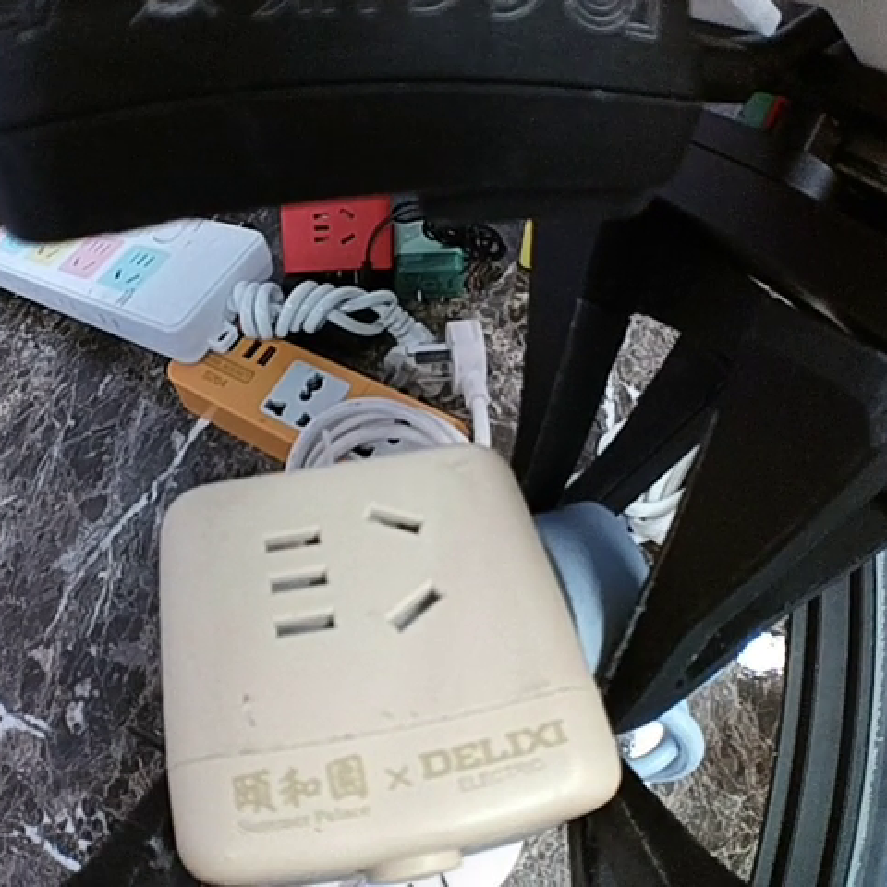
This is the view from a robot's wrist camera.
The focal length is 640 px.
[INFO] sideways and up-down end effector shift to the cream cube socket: Left by 0.3 cm; up by 3.0 cm.
